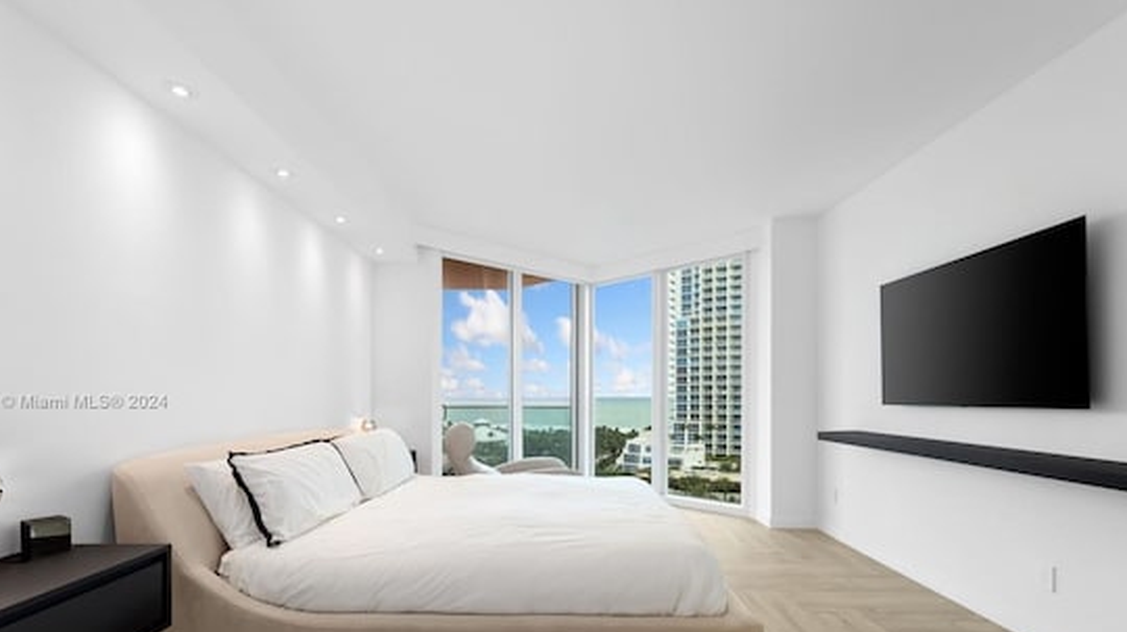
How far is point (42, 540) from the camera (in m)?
1.849
